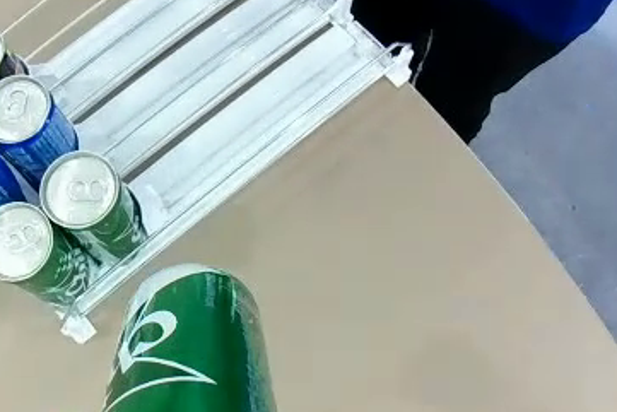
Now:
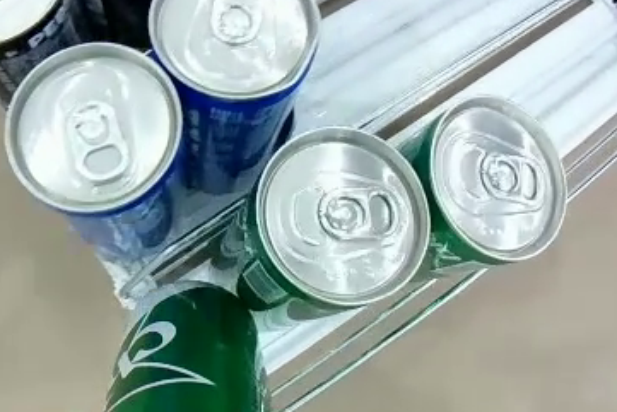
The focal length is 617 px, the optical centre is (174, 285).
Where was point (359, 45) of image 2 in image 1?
[150, 98]
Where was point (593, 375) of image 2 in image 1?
[343, 285]
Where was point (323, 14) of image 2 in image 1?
[130, 83]
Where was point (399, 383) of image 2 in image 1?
hidden
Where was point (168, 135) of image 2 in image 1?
out of view
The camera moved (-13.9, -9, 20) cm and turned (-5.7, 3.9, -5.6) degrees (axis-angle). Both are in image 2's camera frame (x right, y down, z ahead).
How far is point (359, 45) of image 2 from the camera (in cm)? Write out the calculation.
In image 1: (150, 98)
Lens distortion: too large to triangulate
Depth by eye ~ 31.0 cm
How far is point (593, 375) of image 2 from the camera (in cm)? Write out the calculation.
In image 1: (343, 285)
Lens distortion: too large to triangulate
Depth by eye ~ 30.0 cm
